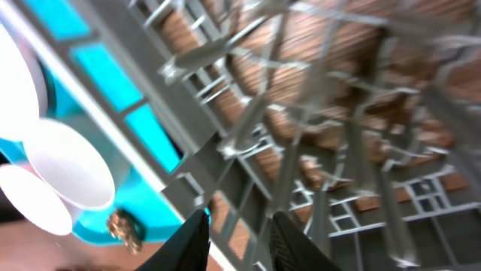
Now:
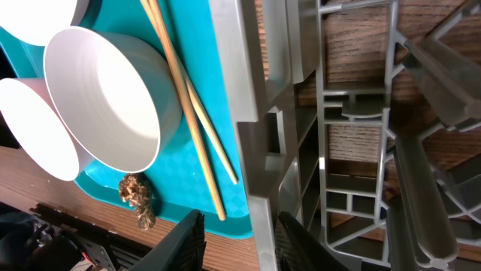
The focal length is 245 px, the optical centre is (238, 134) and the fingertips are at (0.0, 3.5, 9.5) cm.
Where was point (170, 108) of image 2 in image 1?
[116, 157]
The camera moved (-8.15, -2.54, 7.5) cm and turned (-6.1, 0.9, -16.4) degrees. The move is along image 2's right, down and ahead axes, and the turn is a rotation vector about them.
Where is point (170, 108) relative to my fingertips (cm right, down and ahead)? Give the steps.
In image 1: (116, 157)
Lens distortion: small
With the camera's turn undone = (116, 157) rotated by (6.1, -0.9, 16.4) degrees = (113, 95)
Disparity in x = 113 - 170 = -57 px
Pixels from centre = 113 - 238 = -125 px
Depth = (focal length × move right - pixels from centre × move ahead) / disparity = (245 × (-8.15) - (-125) × 7.5) / (-57) = (-1996.75 - (-937.5)) / (-57) = -1059.25 / (-57) = 18.6 cm
Right of the camera = (x - centre x) × depth / focal length = (170 - 238) × 18.6 / 245 = -5.2 cm
Down from the camera = (y - centre y) × depth / focal length = (108 - 134) × 18.6 / 245 = -2.0 cm
Offset = (right, down, depth) - fingertips = (-5.2, -2.0, 18.6) - (0.0, 3.5, 9.5) = (-5.2, -5.5, 9.1) cm
Between the fingers? no
